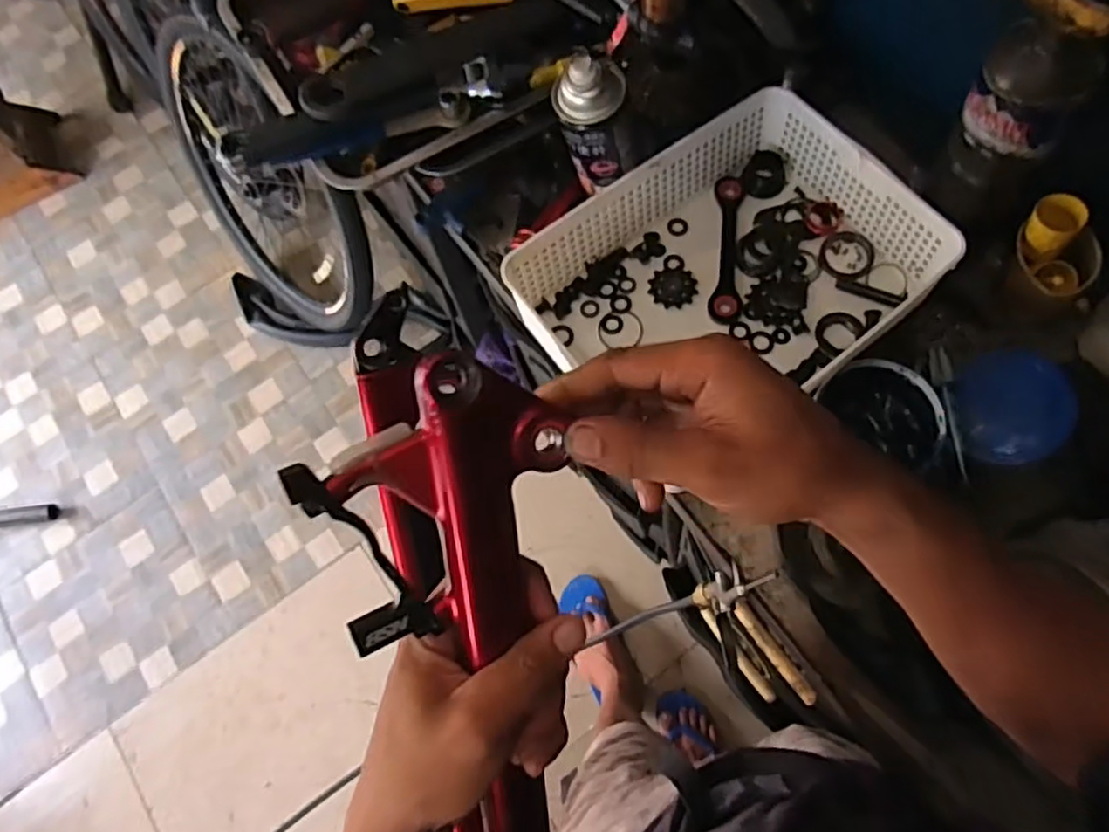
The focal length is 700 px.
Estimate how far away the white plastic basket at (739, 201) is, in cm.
63.0
